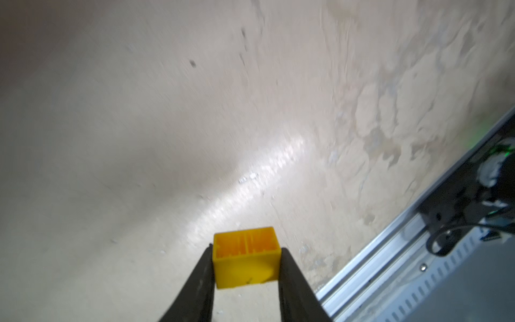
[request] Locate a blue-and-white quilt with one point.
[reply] No blue-and-white quilt in this image.
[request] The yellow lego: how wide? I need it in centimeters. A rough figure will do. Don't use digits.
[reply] Three centimetres.
